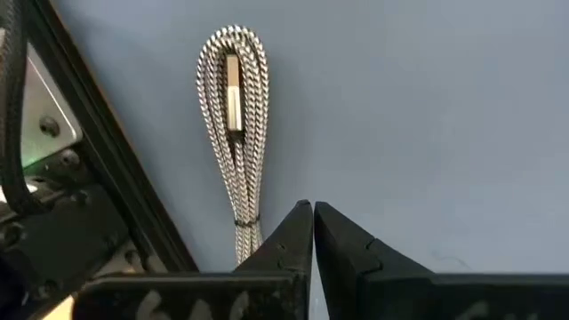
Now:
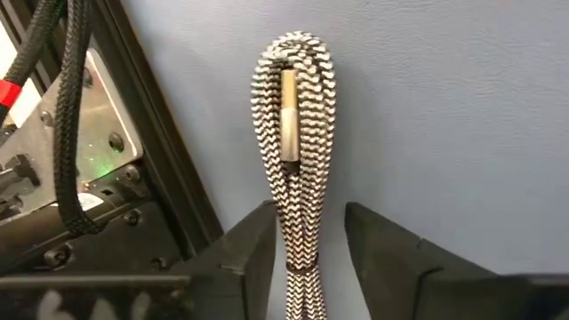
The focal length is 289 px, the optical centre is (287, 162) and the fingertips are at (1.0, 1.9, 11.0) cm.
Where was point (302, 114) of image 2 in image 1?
[246, 90]
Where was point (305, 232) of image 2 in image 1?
[250, 190]
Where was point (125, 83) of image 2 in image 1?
[55, 67]
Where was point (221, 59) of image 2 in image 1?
[156, 46]
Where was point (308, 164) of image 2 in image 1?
[252, 131]
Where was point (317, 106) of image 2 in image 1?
[257, 84]
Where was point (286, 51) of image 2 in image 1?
[230, 40]
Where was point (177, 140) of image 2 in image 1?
[113, 125]
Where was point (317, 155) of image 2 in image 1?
[258, 124]
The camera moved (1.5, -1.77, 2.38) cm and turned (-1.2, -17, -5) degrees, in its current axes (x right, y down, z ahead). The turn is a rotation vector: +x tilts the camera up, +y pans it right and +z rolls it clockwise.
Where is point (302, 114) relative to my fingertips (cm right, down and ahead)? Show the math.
Match in image 1: (246, 90)
Lens distortion: small
Corrected for the turn = (246, 90) rotated by (1.2, 17, 5) degrees = (339, 84)
Parallax in x = 339 − 302 = 37 px
Pixels from centre = 339 − 287 = 52 px
Depth = (focal length × move right − pixels from centre × move ahead) ÷ parallax = (289 × 1.5 − 52 × 2.38) ÷ 37 = (433.5 − 123.76) ÷ 37 = 309.74 ÷ 37 = 8.4 cm
Right of the camera = (x − centre x) × depth ÷ focal length = (302 − 287) × 8.4 ÷ 289 = 0.4 cm
Down from the camera = (y − centre y) × depth ÷ focal length = (114 − 162) × 8.4 ÷ 289 = -1.4 cm
Offset = (right, down, depth) − fingertips = (0.4, -1.4, 8.4) − (1.0, 1.9, 11.0) = (-0.6, -3.3, -2.6) cm
Between the fingers? no
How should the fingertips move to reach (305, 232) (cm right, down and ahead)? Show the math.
Match in image 1: (250, 190)
Lens distortion: small
Corrected for the turn = (250, 190) rotated by (1.2, 17, 5) degrees = (334, 184)
Parallax in y = 184 − 232 = -48 px
Pixels from centre = 184 − 162 = 22 px
Depth = (focal length × move down − pixels from centre × move ahead) ÷ parallax = (289 × (-1.77) − 22 × 2.38) ÷ (-48) = (-511.53 − 52.36) ÷ (-48) = -563.89 ÷ (-48) = 11.7 cm
Right of the camera = (x − centre x) × depth ÷ focal length = (305 − 287) × 11.7 ÷ 289 = 0.7 cm
Down from the camera = (y − centre y) × depth ÷ focal length = (232 − 162) × 11.7 ÷ 289 = 2.8 cm
Offset = (right, down, depth) − fingertips = (0.7, 2.8, 11.7) − (1.0, 1.9, 11.0) = (-0.3, 0.9, 0.7) cm
Between the fingers? maybe
